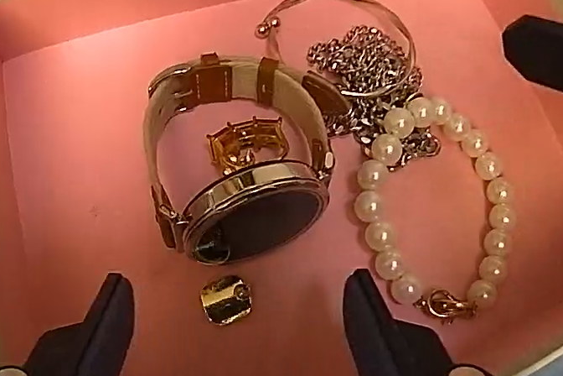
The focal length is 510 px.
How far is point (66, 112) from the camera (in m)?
0.17
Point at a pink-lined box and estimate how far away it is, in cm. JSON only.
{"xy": [58, 36], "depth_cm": 17.2}
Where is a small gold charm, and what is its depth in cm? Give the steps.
Pixel: (235, 146)
Endpoints: (210, 155), (283, 131)
Size in the image = sqrt((283 - 210)^2 + (155 - 131)^2) = 77 px
Physical size: about 2.4 cm
Distance from the camera = focal length * physical size / size in the image = 510 * 2.4 / 77 = 15.9 cm
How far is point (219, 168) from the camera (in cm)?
15.4
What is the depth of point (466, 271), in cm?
15.5
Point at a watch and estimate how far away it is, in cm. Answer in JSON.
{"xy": [263, 203], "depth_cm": 12.6}
